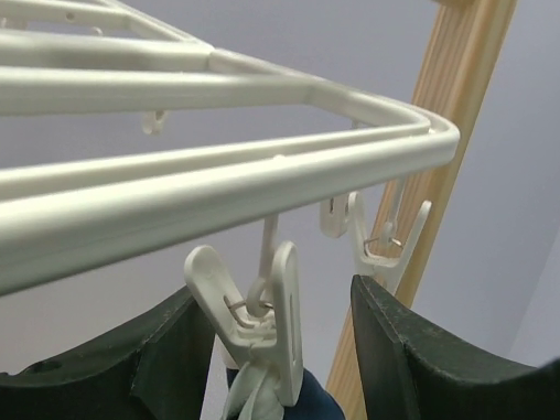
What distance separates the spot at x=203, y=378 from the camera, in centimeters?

12.8

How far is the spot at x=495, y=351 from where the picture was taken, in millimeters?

794

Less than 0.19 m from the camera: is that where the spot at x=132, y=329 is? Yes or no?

Yes

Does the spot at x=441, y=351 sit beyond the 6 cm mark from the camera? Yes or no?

Yes

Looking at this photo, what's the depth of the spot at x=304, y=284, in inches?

24.1

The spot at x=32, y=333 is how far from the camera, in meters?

0.507

